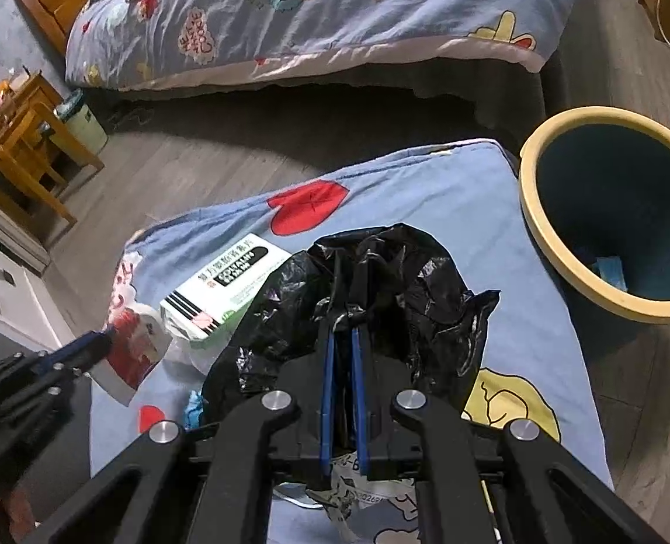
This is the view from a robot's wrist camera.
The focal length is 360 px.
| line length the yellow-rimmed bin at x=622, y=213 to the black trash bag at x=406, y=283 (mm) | 468 |
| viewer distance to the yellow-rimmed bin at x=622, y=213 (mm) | 384 |
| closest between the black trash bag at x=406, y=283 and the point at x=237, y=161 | black trash bag at x=406, y=283 |
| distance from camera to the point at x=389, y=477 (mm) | 69 |
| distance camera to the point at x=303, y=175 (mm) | 776 |
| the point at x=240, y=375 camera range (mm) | 135 |
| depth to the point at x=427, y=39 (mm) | 377 |
